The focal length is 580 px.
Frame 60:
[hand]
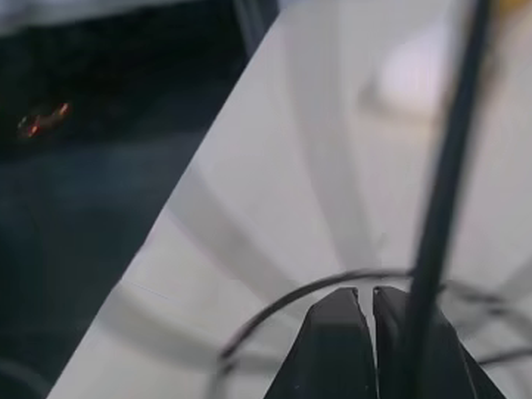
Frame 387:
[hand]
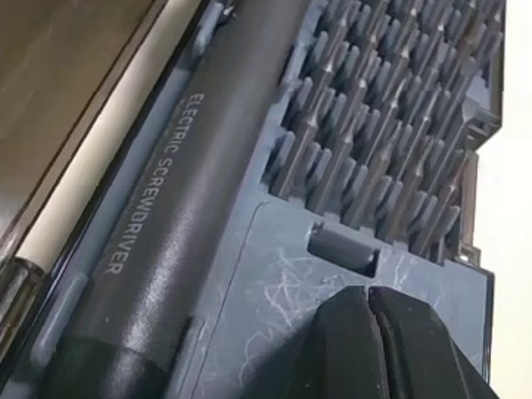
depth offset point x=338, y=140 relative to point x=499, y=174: -2.0 inches
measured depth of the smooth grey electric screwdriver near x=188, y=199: 3.9 inches
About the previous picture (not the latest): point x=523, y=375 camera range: 8.8 inches
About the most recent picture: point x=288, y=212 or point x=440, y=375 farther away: point x=288, y=212
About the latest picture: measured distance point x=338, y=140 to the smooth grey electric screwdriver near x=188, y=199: 1.5 inches
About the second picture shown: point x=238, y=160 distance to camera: 4.3 inches
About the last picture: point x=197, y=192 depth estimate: 3.9 inches
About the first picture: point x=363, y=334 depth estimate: 3.1 inches
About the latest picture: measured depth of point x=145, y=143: 4.5 inches
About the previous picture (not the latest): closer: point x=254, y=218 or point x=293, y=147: point x=254, y=218
